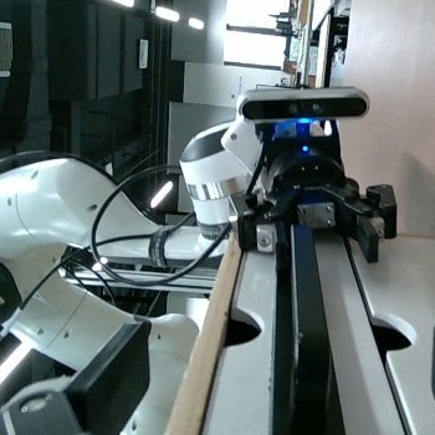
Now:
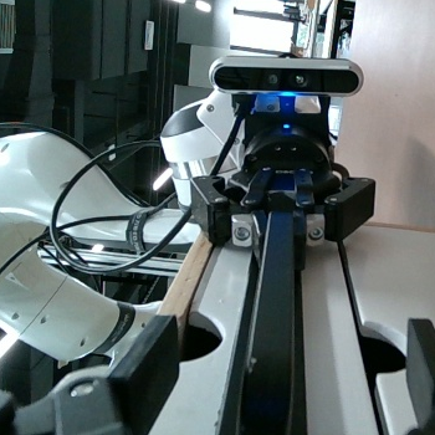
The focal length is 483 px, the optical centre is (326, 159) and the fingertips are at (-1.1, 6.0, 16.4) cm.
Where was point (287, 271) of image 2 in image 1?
[313, 271]
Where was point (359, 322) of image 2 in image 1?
[370, 313]
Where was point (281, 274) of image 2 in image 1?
[309, 274]
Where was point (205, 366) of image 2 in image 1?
[252, 348]
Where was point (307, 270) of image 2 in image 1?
[324, 271]
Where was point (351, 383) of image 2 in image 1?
[368, 357]
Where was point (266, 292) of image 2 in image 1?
[301, 288]
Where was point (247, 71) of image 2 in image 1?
[270, 103]
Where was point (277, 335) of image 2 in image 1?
[314, 319]
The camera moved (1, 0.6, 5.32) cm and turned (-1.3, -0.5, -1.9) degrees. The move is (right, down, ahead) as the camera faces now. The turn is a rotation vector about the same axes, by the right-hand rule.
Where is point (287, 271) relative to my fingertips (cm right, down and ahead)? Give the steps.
In image 1: (313, 271)
Lens distortion: small
Corrected for the turn = (313, 271) rotated by (1.3, 0.5, 1.9) degrees = (314, 259)
Disparity in x = 314 − 287 = 27 px
Pixels from centre = 314 − 326 = -12 px
Depth = (focal length × move right − pixels from centre × move ahead) ÷ disparity = (483 × 1 − (-12) × 5.32) ÷ 27 = (483 − (-63.84)) ÷ 27 = 546.84 ÷ 27 = 20.3 cm
Right of the camera = (x − centre x) × depth ÷ focal length = (287 − 326) × 20.3 ÷ 483 = -1.6 cm
Down from the camera = (y − centre y) × depth ÷ focal length = (271 − 159) × 20.3 ÷ 483 = 4.7 cm
From the fingertips = (right, down, depth) − fingertips = (-1.6, 4.7, 20.3) − (-1.1, 6.0, 16.4) = (-0.5, -1.3, 3.9) cm
Between the fingers? no
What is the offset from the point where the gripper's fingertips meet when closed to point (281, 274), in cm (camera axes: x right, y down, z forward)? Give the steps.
In image 1: (309, 274)
Lens distortion: small
Corrected for the turn = (309, 274) rotated by (1.3, 0.5, 1.9) degrees = (310, 262)
Disparity in x = 310 − 281 = 29 px
Pixels from centre = 310 − 326 = -16 px
Depth = (focal length × move right − pixels from centre × move ahead) ÷ disparity = (483 × 1 − (-16) × 5.32) ÷ 29 = (483 − (-85.12)) ÷ 29 = 568.12 ÷ 29 = 19.6 cm
Right of the camera = (x − centre x) × depth ÷ focal length = (281 − 326) × 19.6 ÷ 483 = -1.8 cm
Down from the camera = (y − centre y) × depth ÷ focal length = (274 − 159) × 19.6 ÷ 483 = 4.7 cm
From the fingertips = (right, down, depth) − fingertips = (-1.8, 4.7, 19.6) − (-1.1, 6.0, 16.4) = (-0.7, -1.3, 3.2) cm
Between the fingers? no
